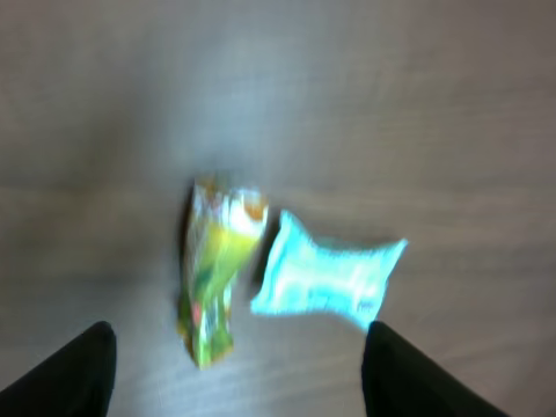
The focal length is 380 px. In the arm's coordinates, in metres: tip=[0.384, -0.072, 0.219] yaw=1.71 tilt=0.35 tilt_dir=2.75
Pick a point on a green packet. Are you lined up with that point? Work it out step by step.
Green packet: at (227, 216)
Spot straight below the gripper: (182, 207)
Gap right in the image ≈ 0.029 m
Gap up in the image ≈ 0.002 m
Image right, in the arm's axes = (cos(yaw), sin(yaw)) = (cos(1.71), sin(1.71)) = (-0.139, 0.990)
Image up, in the arm's axes = (-sin(yaw), cos(yaw)) = (-0.990, -0.139)
Move = gap right × image right + gap up × image up = 0.029 × (-0.139, 0.990) + 0.002 × (-0.990, -0.139) = (-0.006, 0.028) m
Target = tip + move = (0.384, -0.072) + (-0.006, 0.028) = (0.378, -0.044) m
Distance to move = √((-0.006)² + 0.028²) = 0.029 m
Lined up (within 0.02 m)? 0.029 ≥ 0.02, so no
